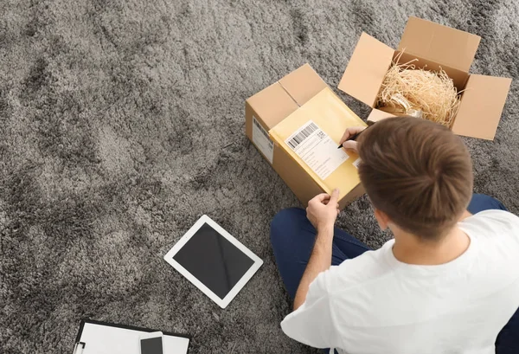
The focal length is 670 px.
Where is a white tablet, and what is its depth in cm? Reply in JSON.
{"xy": [214, 260], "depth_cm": 203.6}
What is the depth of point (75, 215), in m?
2.072
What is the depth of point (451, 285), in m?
1.401
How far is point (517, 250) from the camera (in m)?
1.462
